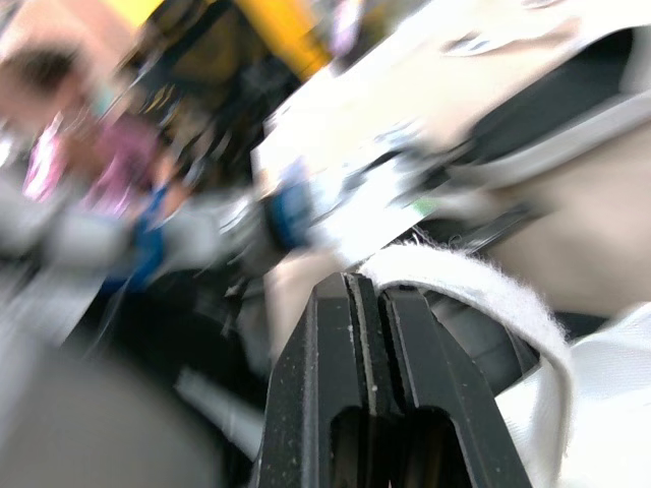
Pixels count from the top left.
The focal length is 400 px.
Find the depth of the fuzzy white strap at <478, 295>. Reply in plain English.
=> 8.3 cm.
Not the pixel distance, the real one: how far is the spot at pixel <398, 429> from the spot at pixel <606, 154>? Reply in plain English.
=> It comes to 26.5 cm.
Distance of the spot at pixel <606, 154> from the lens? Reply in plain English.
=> 24.7 cm.
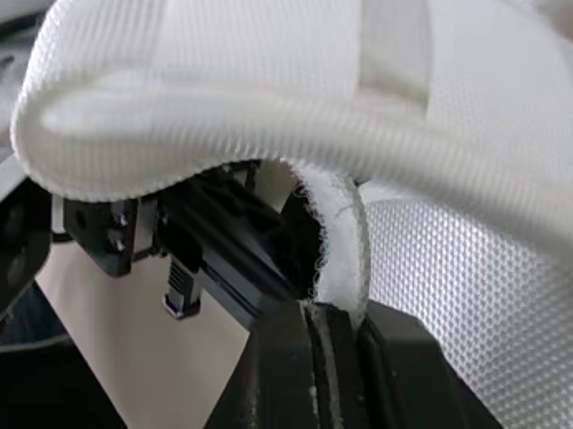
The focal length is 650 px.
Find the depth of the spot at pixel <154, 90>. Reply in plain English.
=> 6.8 cm.
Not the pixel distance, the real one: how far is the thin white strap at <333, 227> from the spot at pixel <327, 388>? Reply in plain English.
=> It comes to 2.7 cm.
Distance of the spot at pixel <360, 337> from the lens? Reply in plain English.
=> 7.8 cm.
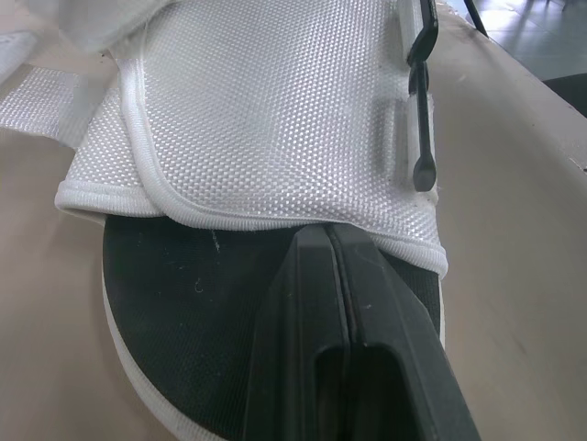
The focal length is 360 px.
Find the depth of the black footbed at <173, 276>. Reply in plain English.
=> 8.5 cm.
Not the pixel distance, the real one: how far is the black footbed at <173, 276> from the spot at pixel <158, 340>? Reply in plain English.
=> It comes to 1.5 cm.
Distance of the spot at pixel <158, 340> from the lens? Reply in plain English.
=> 7.7 cm.
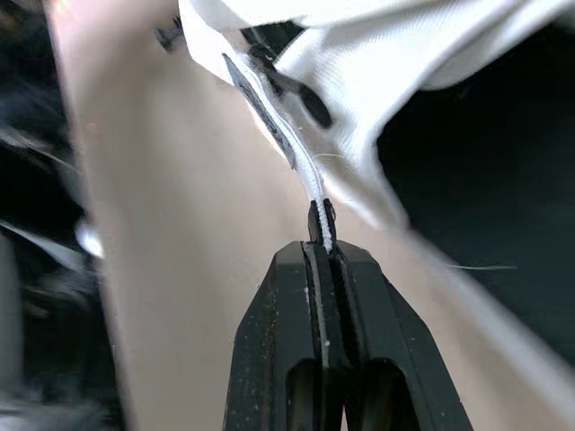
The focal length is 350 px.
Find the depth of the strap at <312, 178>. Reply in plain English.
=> 9.6 cm.
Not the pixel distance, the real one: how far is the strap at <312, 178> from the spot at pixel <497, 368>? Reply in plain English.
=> It comes to 8.1 cm.
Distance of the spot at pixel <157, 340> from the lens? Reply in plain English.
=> 15.6 cm.
